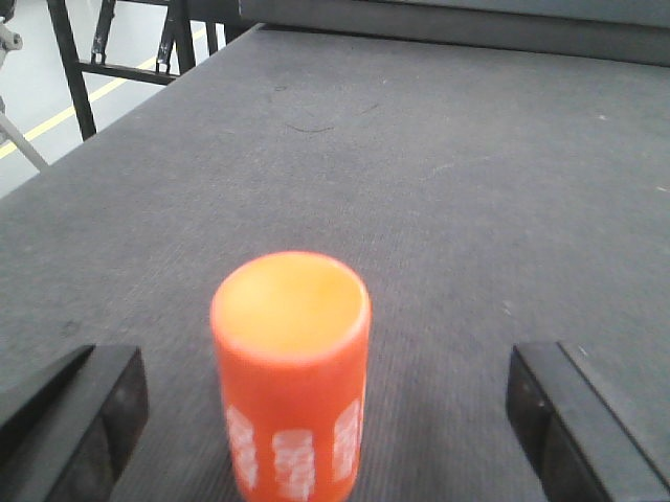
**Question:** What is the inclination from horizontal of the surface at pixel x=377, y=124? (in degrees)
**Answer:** 0

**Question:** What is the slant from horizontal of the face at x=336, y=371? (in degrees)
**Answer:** 85

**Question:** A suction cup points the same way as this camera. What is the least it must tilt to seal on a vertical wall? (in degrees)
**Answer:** 39

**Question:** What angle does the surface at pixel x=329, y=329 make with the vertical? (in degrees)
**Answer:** 87

